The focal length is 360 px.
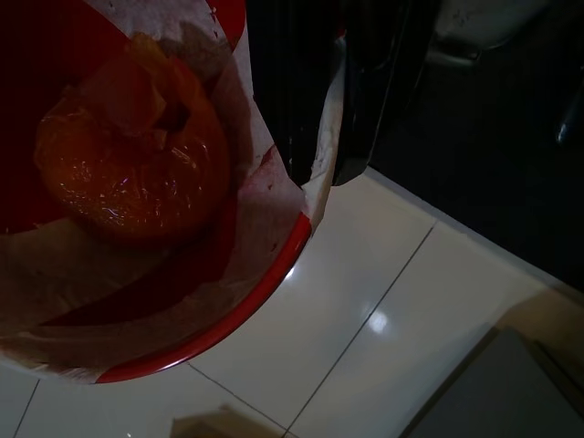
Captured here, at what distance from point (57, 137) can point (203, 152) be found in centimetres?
6.7

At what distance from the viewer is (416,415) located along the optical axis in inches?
30.73

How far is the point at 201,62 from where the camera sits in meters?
0.203

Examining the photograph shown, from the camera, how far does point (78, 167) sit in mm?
165

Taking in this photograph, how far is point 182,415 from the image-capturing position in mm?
868

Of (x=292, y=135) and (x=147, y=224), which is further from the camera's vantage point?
(x=147, y=224)

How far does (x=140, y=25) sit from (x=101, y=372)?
183 mm

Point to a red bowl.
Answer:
(232, 314)

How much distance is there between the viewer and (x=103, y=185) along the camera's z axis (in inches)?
6.51

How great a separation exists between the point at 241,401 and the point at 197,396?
0.107 meters

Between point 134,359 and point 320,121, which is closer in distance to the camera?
point 320,121

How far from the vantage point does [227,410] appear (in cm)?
84.5

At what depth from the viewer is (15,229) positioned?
19.4 cm

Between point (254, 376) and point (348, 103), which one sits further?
point (254, 376)

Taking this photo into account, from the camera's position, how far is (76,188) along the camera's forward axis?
166 millimetres

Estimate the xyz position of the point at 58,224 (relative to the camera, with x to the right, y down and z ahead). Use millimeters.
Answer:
(-127, 0, 195)

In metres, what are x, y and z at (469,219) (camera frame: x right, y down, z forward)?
(0.329, -0.010, 0.672)

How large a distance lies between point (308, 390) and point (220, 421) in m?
0.234
